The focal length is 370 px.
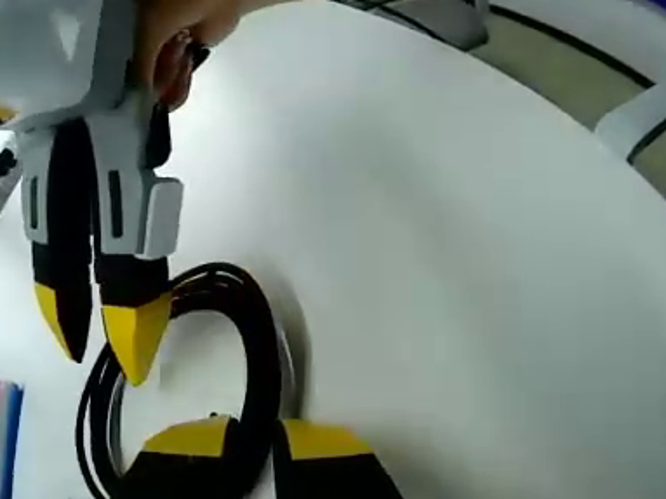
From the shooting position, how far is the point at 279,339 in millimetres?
153

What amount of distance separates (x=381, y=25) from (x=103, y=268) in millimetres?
304

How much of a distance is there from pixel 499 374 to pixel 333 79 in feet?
0.788

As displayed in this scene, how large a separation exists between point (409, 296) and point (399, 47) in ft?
0.683

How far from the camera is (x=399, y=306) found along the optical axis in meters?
0.141

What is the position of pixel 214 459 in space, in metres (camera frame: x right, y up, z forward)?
(-0.028, -0.053, 0.078)

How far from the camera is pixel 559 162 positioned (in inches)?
5.60

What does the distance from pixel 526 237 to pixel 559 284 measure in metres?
0.024

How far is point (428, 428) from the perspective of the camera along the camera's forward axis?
11.0 centimetres

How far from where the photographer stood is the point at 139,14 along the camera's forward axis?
11.1cm

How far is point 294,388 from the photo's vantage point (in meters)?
0.139

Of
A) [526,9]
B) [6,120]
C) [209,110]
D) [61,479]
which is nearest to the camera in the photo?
[6,120]

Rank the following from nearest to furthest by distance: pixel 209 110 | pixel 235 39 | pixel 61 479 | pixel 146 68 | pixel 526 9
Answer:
pixel 146 68 → pixel 61 479 → pixel 209 110 → pixel 235 39 → pixel 526 9

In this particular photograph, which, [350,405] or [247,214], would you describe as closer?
[350,405]

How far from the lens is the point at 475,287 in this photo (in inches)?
5.19

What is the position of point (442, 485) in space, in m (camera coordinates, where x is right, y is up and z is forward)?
(0.038, -0.074, 0.096)

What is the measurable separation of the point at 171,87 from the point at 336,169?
3.90 inches

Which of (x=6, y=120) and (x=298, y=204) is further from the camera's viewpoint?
(x=298, y=204)

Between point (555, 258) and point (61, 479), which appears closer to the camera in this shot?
point (555, 258)

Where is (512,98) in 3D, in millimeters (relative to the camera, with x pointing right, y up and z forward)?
(103, 81, 175)

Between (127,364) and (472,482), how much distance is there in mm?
149

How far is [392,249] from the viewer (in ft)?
0.519

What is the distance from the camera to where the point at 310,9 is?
1.355 feet
